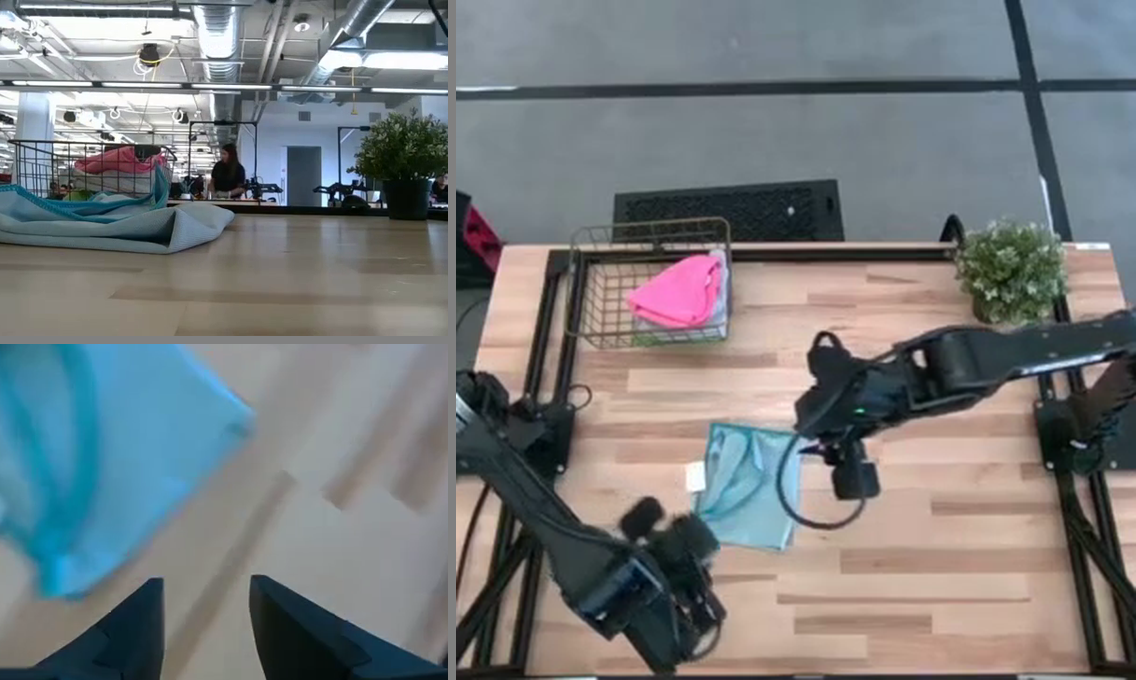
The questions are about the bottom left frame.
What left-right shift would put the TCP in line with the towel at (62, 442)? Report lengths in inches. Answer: left: 3.2 in
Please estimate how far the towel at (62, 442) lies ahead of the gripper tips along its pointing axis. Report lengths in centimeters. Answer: 15.6 cm
